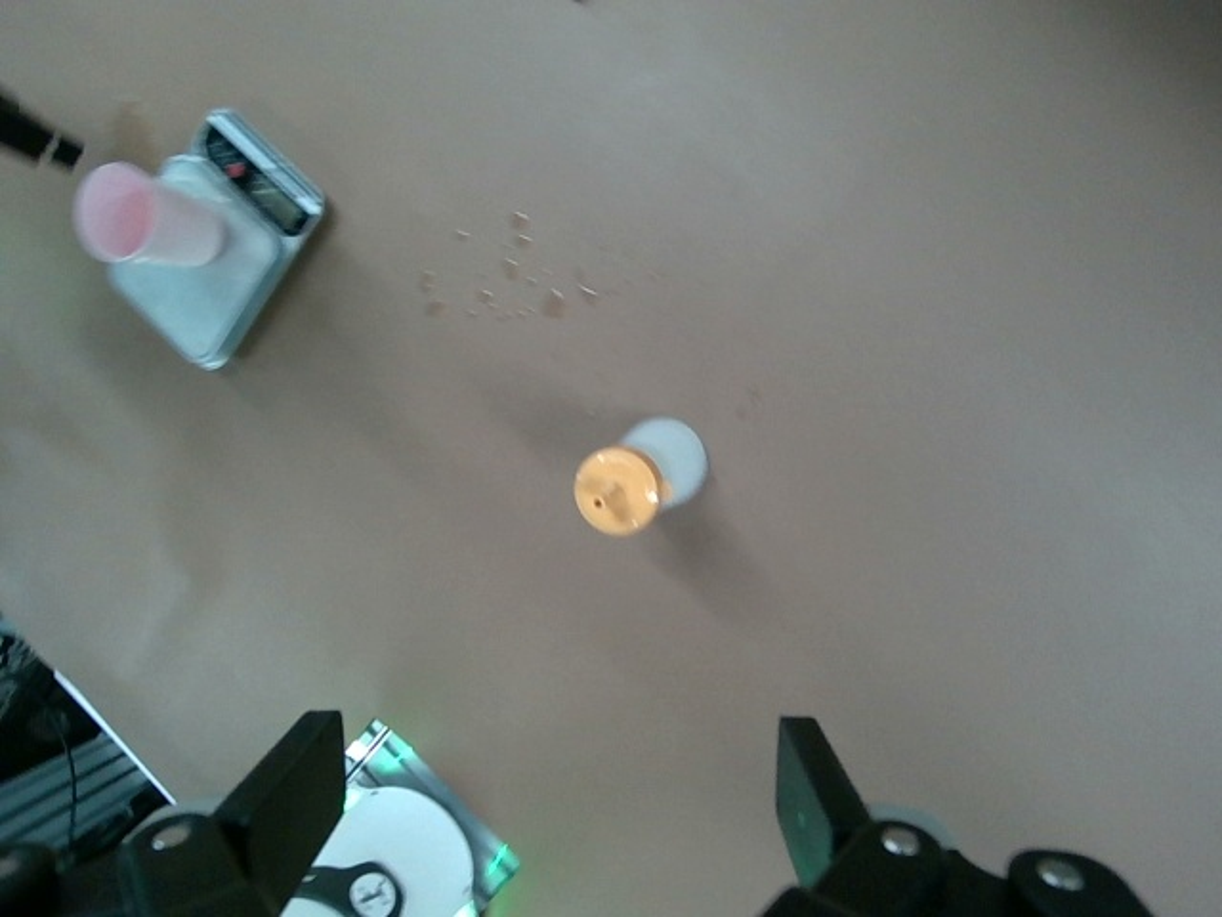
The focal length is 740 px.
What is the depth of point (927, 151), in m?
0.531
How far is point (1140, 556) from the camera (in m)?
0.520
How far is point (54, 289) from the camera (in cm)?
76.6
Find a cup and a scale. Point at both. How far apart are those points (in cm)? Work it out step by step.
Cup: pixel (128, 218), depth ~ 58.9 cm
Scale: pixel (205, 306), depth ~ 67.2 cm
Difference across the image ~ 5.6 cm
Depth difference = 67.2 - 58.9 = 8.3 cm
Total distance = sqrt(difference across the image**2 + depth difference**2) = sqrt(5.6**2 + 8.3**2) = 10.0 cm
